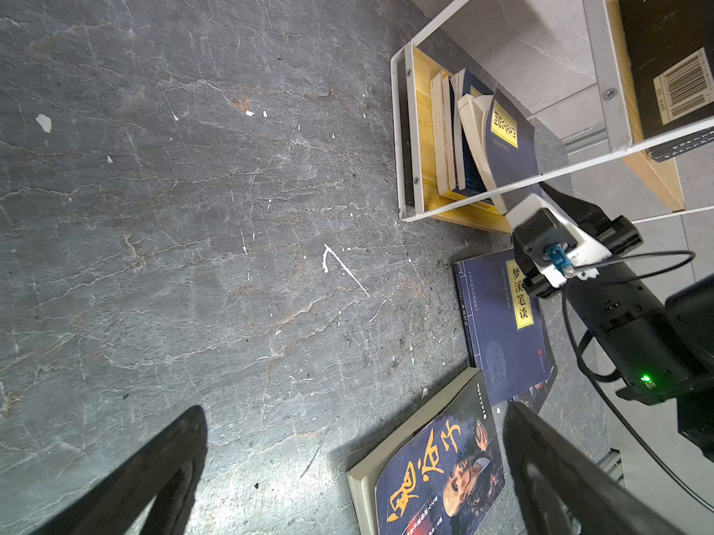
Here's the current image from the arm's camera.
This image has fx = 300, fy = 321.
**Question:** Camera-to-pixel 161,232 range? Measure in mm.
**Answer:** about 205 millimetres

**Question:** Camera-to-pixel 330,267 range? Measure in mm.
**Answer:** about 283 millimetres

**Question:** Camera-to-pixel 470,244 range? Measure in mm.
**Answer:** about 443 millimetres

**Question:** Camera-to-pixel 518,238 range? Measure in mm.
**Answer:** about 246 millimetres

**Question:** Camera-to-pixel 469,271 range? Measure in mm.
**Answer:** about 399 millimetres

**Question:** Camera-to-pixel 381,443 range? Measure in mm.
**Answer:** about 299 millimetres

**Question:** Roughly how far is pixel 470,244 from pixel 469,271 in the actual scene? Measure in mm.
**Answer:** about 60 millimetres

